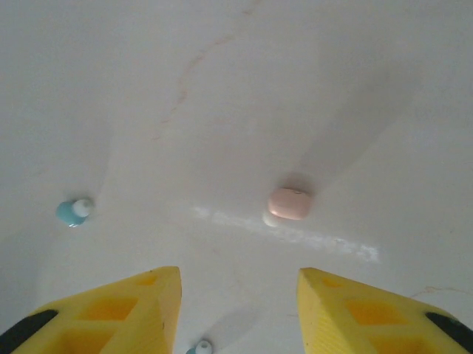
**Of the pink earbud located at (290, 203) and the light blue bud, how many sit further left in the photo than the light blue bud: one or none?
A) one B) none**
B) none

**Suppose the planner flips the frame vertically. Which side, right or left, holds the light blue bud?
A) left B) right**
A) left

